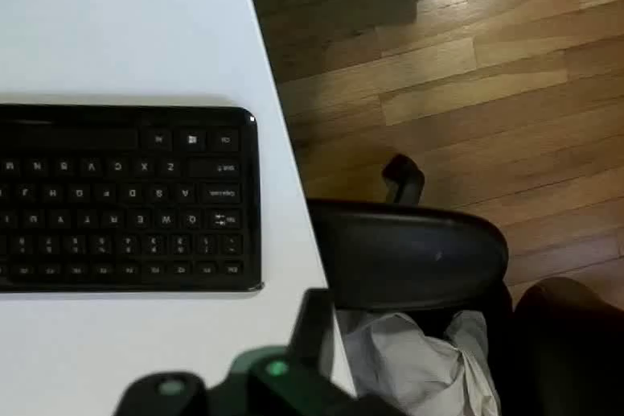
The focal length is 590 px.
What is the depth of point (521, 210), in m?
1.201
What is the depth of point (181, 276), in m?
0.445
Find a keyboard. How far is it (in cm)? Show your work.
Pixel: (28, 198)
Endpoints: (60, 105), (60, 290)
Size in the image = 290 − 105 = 185 px
Real size ≈ 13.5 cm
Depth = focal length × real size / size in the image = 590 × 13.5 / 185 = 43.1 cm
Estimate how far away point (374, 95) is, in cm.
113.9
